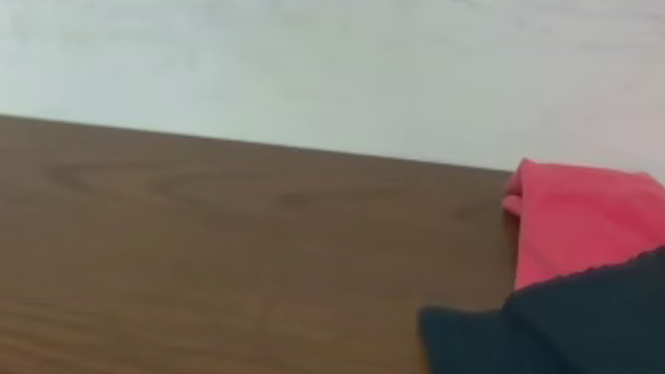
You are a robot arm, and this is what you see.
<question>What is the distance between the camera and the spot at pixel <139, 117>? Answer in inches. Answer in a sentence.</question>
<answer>The spot at pixel <139, 117> lies at roughly 25.8 in from the camera.</answer>
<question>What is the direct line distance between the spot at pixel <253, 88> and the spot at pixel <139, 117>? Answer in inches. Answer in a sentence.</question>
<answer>The distance separating the spot at pixel <253, 88> and the spot at pixel <139, 117> is roughly 4.7 in.</answer>
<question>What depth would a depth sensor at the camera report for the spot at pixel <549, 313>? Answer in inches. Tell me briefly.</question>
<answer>The depth of the spot at pixel <549, 313> is 15.2 in.</answer>
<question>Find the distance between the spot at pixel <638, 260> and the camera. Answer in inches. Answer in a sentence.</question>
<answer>Seen from the camera, the spot at pixel <638, 260> lies at a depth of 16.1 in.</answer>
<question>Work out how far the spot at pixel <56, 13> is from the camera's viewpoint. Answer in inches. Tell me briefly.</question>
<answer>The spot at pixel <56, 13> sits 24.8 in from the camera.</answer>
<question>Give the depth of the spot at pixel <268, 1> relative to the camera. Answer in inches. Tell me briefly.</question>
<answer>The depth of the spot at pixel <268, 1> is 23.0 in.</answer>
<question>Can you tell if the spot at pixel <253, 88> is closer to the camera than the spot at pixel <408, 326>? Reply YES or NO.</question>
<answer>NO</answer>
